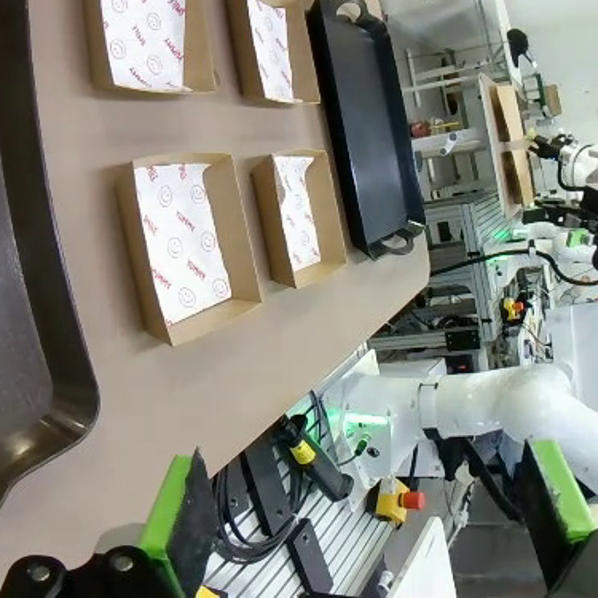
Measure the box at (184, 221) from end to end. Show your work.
Physical size ≈ 15.5 cm
Edges: (171, 156), (206, 332)
Apparent size = sqrt((206 - 171)^2 + (332 - 156)^2) = 179 px
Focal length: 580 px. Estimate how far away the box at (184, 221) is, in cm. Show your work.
Depth = focal length * physical size / apparent size = 580 * 15.5 / 179 = 50.2 cm
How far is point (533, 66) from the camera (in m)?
3.98
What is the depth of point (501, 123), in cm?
234.5
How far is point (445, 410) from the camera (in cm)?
95.9
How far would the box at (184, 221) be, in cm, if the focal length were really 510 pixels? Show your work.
Depth = focal length * physical size / apparent size = 510 * 15.5 / 179 = 44.2 cm
